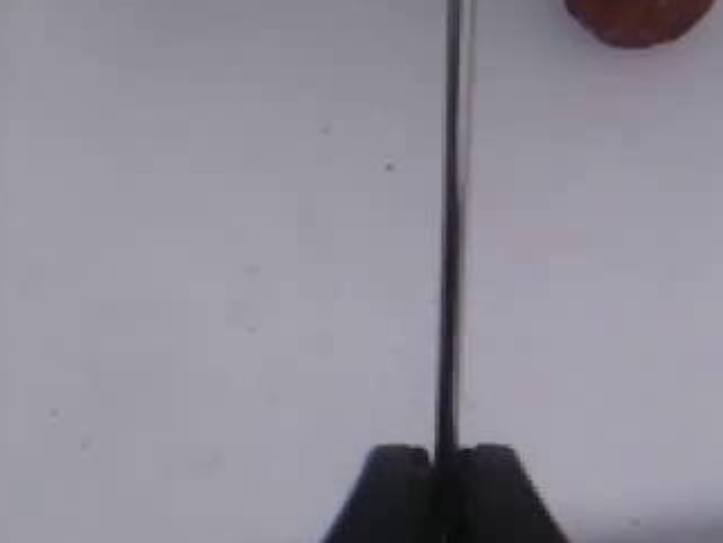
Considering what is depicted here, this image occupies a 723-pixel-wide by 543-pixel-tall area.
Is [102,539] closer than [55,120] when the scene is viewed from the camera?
Yes

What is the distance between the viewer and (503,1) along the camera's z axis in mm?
222

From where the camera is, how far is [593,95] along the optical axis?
8.36 inches

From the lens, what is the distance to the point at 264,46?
22.9 centimetres

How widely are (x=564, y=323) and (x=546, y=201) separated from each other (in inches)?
0.94

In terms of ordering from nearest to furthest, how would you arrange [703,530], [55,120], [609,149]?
[703,530] < [609,149] < [55,120]

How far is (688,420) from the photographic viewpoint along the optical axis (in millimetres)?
192

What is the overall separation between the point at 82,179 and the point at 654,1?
11.7cm

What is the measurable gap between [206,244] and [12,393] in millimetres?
45

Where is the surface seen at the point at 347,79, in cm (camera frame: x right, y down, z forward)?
(-0.3, -3.9, 22.3)

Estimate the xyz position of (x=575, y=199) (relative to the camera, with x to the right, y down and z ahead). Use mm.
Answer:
(40, -14, 207)

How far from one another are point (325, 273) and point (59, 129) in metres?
0.065

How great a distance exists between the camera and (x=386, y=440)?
0.202m

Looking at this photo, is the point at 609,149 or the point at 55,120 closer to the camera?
the point at 609,149

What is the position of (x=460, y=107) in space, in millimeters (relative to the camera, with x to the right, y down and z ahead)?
(19, -32, 216)

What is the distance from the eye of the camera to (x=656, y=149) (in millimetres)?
207

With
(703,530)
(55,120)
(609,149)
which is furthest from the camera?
(55,120)

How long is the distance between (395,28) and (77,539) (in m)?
0.115

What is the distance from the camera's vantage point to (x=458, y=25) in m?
0.221

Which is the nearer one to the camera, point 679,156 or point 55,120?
point 679,156

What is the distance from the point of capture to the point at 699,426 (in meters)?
0.192

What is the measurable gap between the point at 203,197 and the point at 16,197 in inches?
1.52

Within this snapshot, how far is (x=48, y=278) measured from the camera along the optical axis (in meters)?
0.223
